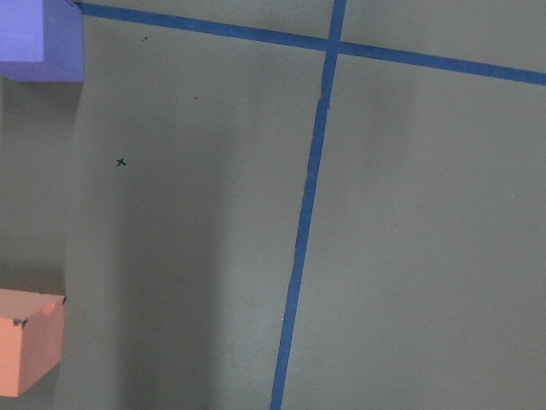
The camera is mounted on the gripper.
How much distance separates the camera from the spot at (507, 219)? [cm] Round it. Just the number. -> 35
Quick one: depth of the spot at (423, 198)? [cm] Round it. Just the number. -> 34
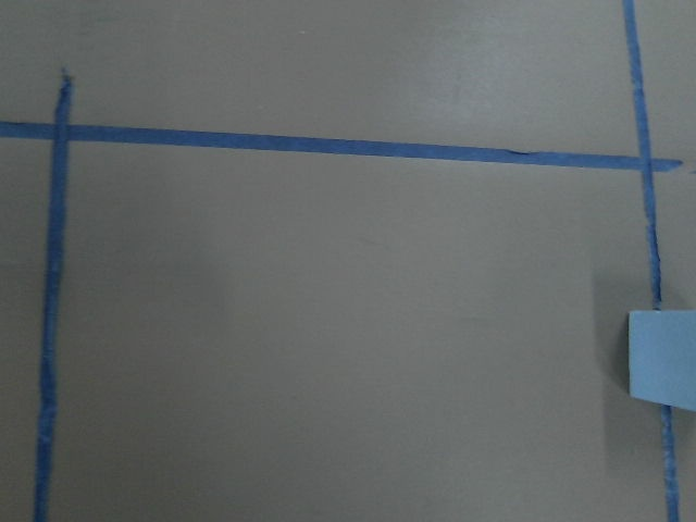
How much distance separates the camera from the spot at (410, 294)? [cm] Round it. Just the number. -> 34
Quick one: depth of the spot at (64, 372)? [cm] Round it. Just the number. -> 30
